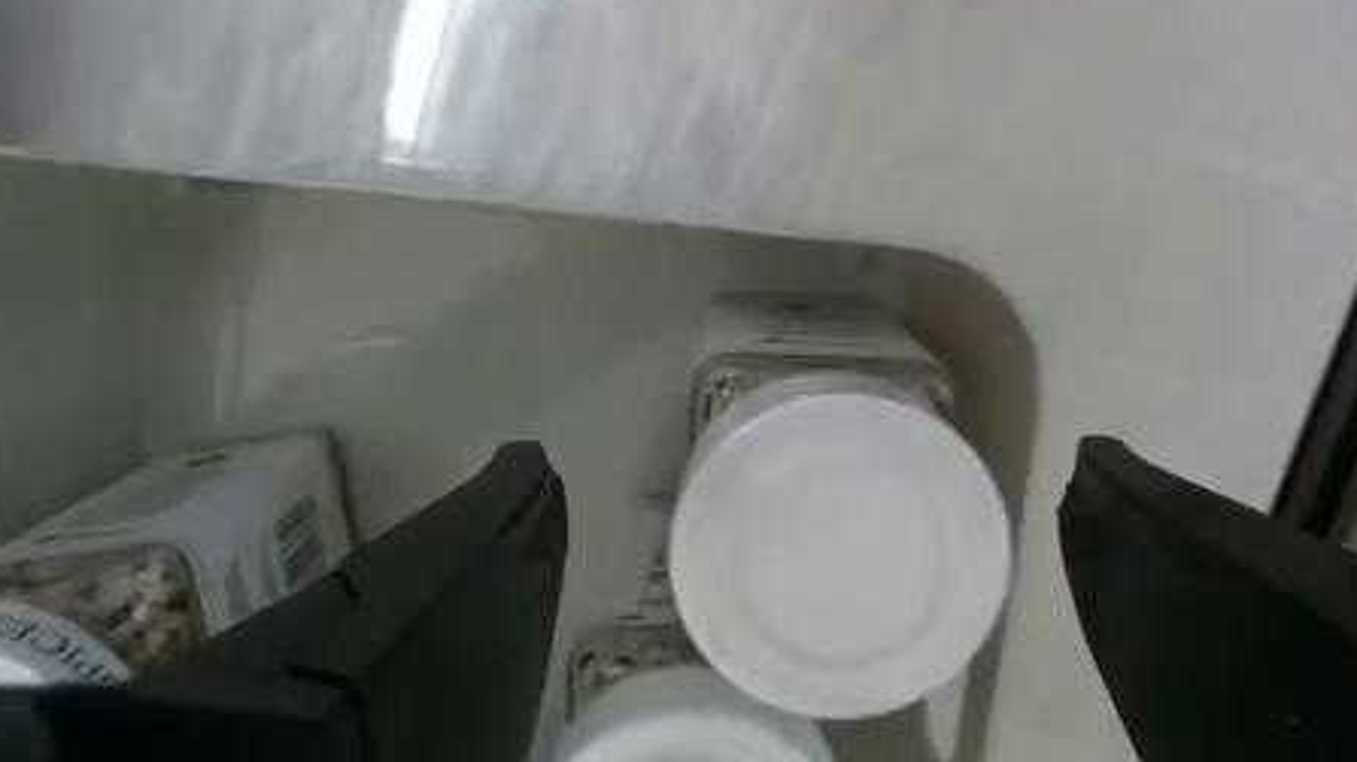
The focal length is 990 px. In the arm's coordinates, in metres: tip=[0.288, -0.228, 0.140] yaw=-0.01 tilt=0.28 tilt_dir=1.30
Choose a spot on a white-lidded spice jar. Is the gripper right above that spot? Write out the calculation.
White-lidded spice jar: pixel (214, 529)
Spot straight below the gripper: (785, 455)
Gap right in the picture ≈ -0.100 m
Gap up in the picture ≈ -0.025 m
Picture right, in the arm's axes = (cos(yaw), sin(yaw)) = (cos(-0.01), sin(-0.01)) = (1.000, -0.010)
Picture up, in the arm's axes = (-sin(yaw), cos(yaw)) = (0.010, 1.000)
Move = gap right · picture right + gap up · picture up = -0.100 · (1.000, -0.010) + (-0.025) · (0.010, 1.000) = (-0.100, -0.024) m
Goal = tip + move = (0.288, -0.228) + (-0.100, -0.024) = (0.188, -0.252) m
Length of the move = √((-0.100)² + (-0.024)²) = 0.103 m
Lined up (within 0.02 m)? 0.103 ≥ 0.02, so no
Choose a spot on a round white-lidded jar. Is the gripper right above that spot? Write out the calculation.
Round white-lidded jar: pixel (842, 551)
Spot straight below the gripper: (785, 455)
Gap right in the picture ≈ 0.007 m
Gap up in the picture ≈ -0.014 m
Picture right, in the arm's axes = (cos(yaw), sin(yaw)) = (cos(-0.01), sin(-0.01)) = (1.000, -0.010)
Picture up, in the arm's axes = (-sin(yaw), cos(yaw)) = (0.010, 1.000)
Move = gap right · picture right + gap up · picture up = 0.007 · (1.000, -0.010) + (-0.014) · (0.010, 1.000) = (0.007, -0.014) m
Goal = tip + move = (0.288, -0.228) + (0.007, -0.014) = (0.295, -0.242) m
Length of the move = √(0.007² + (-0.014)²) = 0.016 m
Lined up (within 0.02 m)? 0.016 < 0.02, so yes
